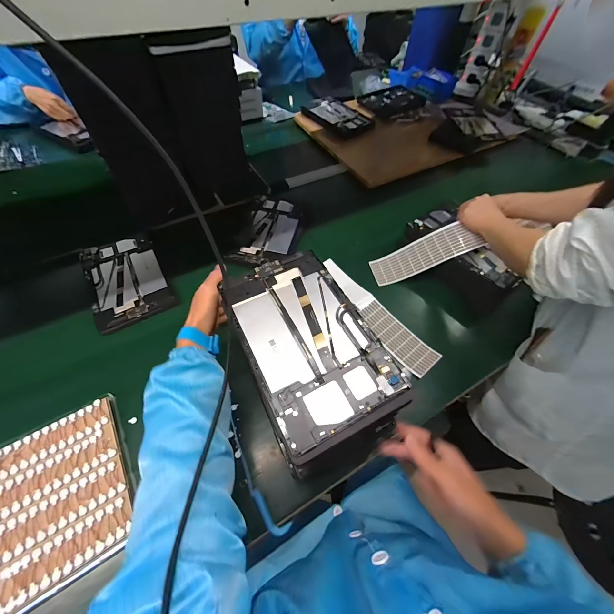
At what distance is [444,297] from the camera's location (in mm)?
578

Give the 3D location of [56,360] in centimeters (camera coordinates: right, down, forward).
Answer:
(-61.1, 12.9, 65.7)

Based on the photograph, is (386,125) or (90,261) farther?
(386,125)

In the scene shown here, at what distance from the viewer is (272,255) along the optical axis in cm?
62.8

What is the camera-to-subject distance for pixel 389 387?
0.301 meters

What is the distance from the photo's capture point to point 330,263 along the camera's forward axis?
0.641 metres

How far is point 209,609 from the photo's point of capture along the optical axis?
186mm

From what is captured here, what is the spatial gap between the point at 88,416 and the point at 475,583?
52.9 centimetres

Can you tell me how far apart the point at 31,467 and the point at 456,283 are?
787 mm

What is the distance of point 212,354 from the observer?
0.374 metres

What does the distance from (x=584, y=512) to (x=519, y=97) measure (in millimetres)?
1539

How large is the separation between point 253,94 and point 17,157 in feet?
2.587

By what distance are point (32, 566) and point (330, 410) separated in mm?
421

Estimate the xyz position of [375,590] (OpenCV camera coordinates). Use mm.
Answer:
(64, 264, 251)

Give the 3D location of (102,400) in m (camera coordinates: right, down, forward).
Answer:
(-0.335, 0.152, 0.442)

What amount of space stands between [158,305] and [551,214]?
0.847 metres

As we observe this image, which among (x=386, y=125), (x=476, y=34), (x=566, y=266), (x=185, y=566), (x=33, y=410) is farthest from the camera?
(x=476, y=34)

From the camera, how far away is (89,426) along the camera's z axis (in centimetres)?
41.7

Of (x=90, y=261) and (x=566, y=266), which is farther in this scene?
(x=90, y=261)

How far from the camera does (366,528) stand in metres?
0.457

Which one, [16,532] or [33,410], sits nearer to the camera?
[16,532]

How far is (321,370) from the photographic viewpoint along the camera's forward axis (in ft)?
1.015

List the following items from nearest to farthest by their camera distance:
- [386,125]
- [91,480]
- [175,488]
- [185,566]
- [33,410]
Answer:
[185,566], [175,488], [91,480], [33,410], [386,125]
